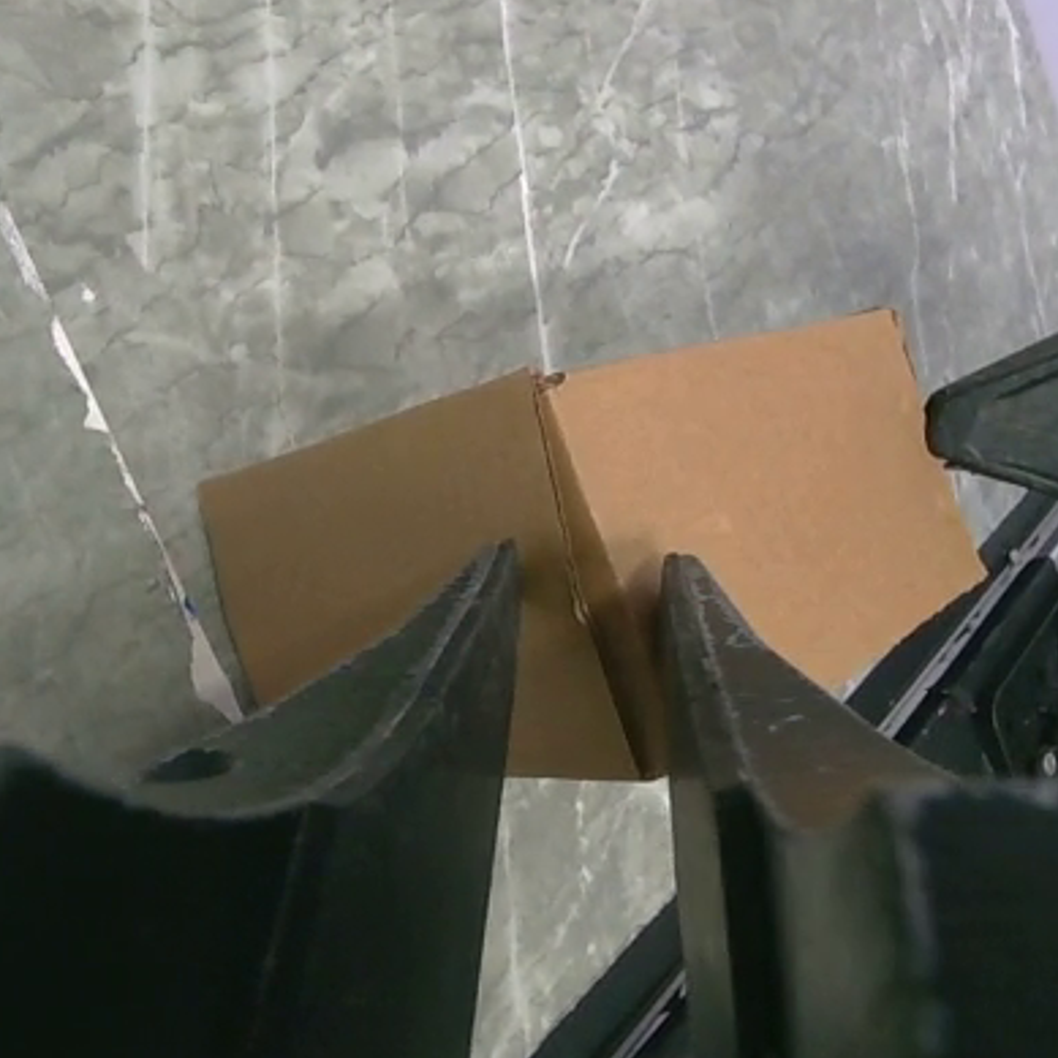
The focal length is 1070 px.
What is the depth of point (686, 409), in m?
0.17
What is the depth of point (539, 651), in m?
0.16
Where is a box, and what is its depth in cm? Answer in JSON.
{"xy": [771, 455], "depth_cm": 18.0}
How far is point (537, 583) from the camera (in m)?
0.15
